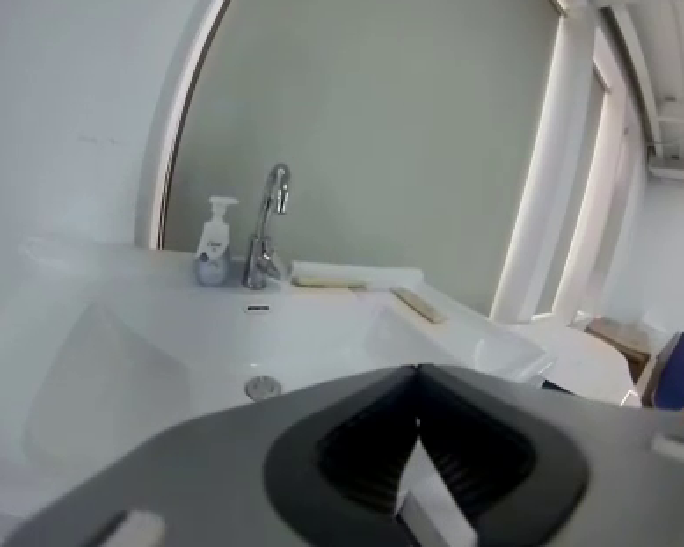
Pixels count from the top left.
> How far do you reckon the spot at (x=301, y=104) is from the spot at (x=324, y=122) (centimetres)? Answer in JSON.
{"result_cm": 8.1}
> Please report the distance between the lens and the spot at (x=385, y=69). [centimetres] Answer in JSON.
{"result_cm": 68.8}
> If you stretched a string from the spot at (x=605, y=298) straight to the spot at (x=385, y=69), how long would it be (centimetres)? Answer in JSON.
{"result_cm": 352.9}
> What depth does the camera see the spot at (x=305, y=14) at (centimetres)? Answer in JSON.
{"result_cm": 55.3}
> So which is further, the spot at (x=605, y=298) or the spot at (x=301, y=104)? Answer in JSON.
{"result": "spot at (x=605, y=298)"}
